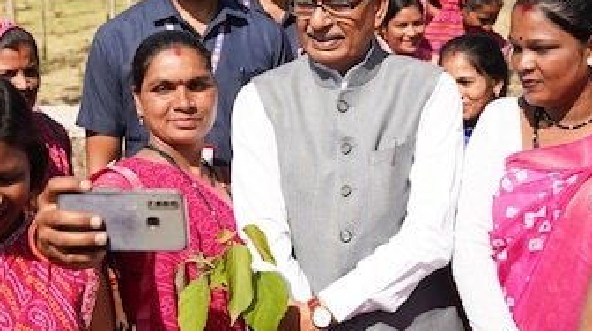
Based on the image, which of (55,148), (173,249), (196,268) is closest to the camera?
(173,249)

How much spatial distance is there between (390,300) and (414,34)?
2609 millimetres

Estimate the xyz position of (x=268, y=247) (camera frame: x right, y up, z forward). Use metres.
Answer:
(-0.06, -0.18, 2.60)

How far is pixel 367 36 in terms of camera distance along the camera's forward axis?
2.96 metres

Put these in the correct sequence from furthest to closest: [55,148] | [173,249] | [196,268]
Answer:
1. [55,148]
2. [196,268]
3. [173,249]

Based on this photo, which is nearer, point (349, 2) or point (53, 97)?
point (349, 2)

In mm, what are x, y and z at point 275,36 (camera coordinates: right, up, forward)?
(-72, 461, 4128)

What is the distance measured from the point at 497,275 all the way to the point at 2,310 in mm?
1294

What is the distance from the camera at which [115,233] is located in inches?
85.7

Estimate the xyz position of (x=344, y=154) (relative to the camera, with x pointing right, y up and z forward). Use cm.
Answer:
(12, 3, 288)

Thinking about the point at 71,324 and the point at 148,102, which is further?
the point at 148,102

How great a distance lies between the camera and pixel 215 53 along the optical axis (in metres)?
4.05

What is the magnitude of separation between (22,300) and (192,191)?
60 cm

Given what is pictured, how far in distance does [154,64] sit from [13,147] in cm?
59

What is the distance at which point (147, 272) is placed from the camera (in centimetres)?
267

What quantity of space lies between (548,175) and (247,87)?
80 centimetres

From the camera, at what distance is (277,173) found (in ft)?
9.52

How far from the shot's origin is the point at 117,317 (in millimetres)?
2670

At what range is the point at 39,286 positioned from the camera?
236cm

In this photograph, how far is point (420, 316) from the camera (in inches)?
116

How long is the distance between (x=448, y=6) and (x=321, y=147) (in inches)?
162

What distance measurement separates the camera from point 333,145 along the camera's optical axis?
2887 millimetres

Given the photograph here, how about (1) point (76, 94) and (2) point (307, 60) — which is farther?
(1) point (76, 94)
